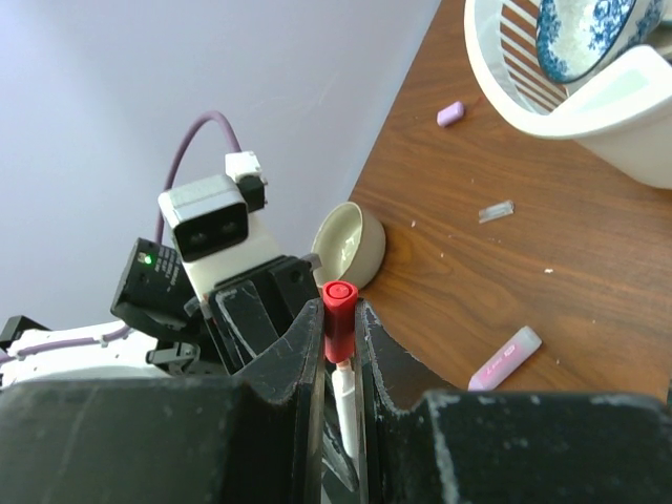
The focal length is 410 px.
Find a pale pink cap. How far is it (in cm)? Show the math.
Location: (450, 113)
Endpoints: (437, 122), (464, 107)
Apparent size = √((464 − 437)² + (122 − 107)²) = 31 px
Real size ≈ 4.2 cm
Distance = focal length × real size ÷ apparent size = 410 × 4.2 ÷ 31 = 55.5 cm
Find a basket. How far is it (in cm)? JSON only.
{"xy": [492, 74], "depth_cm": 31.7}
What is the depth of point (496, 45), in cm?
35.4
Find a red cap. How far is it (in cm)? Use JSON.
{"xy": [337, 313], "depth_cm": 13.3}
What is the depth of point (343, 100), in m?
0.765
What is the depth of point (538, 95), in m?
0.345
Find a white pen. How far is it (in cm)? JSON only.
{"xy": [343, 392], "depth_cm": 17.1}
